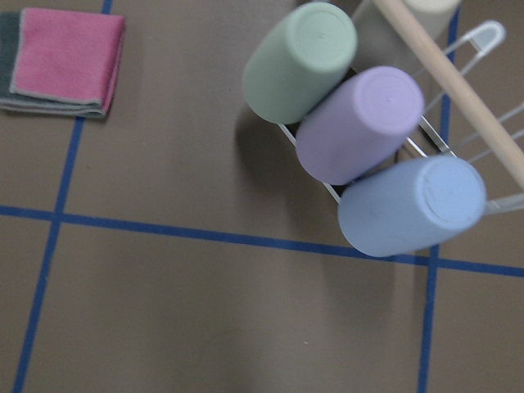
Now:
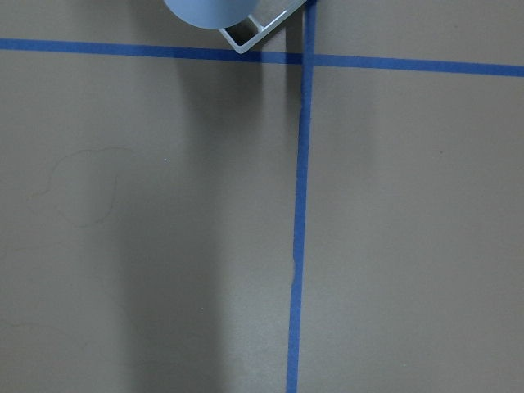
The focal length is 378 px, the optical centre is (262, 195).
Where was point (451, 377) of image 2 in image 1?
out of view
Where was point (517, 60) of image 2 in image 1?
out of view
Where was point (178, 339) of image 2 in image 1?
out of view
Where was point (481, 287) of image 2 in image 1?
out of view
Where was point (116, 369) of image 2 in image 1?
out of view
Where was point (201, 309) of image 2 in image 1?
out of view
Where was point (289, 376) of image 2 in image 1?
out of view
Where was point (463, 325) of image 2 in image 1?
out of view
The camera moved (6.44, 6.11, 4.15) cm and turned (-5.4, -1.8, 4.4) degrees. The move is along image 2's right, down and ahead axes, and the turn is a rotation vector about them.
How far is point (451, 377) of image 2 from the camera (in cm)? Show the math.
In image 1: out of view, so can't triangulate
Estimated depth ≈ 35.2 cm
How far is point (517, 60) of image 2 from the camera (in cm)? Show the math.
In image 1: out of view, so can't triangulate
Estimated depth ≈ 34.4 cm
